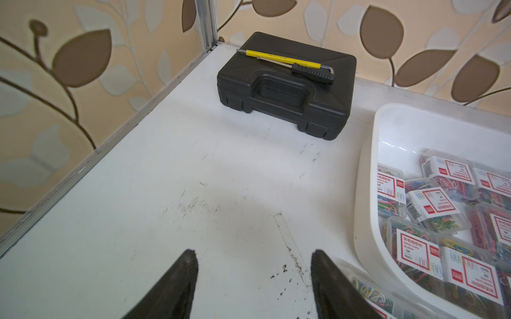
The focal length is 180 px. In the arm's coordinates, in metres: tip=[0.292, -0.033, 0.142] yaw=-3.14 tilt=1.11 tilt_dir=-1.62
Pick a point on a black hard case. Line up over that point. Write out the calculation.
Black hard case: pixel (258, 85)
Going straight down, the gripper lands at: (243, 281)
Offset right in the picture ≈ 0.014 m
Offset up in the picture ≈ 0.272 m
Picture right, in the arm's axes = (cos(yaw), sin(yaw)) = (cos(-3.14), sin(-3.14)) = (-1.000, -0.002)
Picture up, in the arm's axes = (-sin(yaw), cos(yaw)) = (0.002, -1.000)
Move = offset right × picture right + offset up × picture up = 0.014 × (-1.000, -0.002) + 0.272 × (0.002, -1.000) = (-0.013, -0.272) m
Goal = tip + move = (0.292, -0.033) + (-0.013, -0.272) = (0.279, -0.305) m
Distance to move = √((-0.013)² + (-0.272)²) = 0.272 m
Lined up already (within 0.02 m)? 0.272 ≥ 0.02, so no
